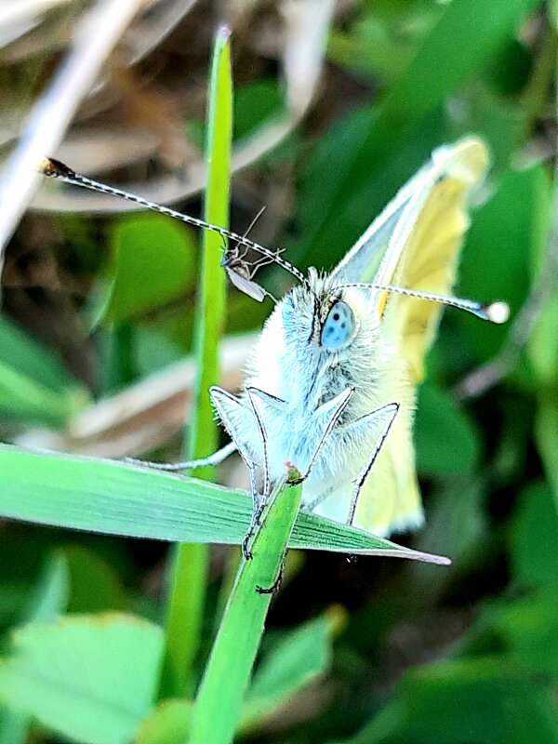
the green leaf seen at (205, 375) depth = 5 cm
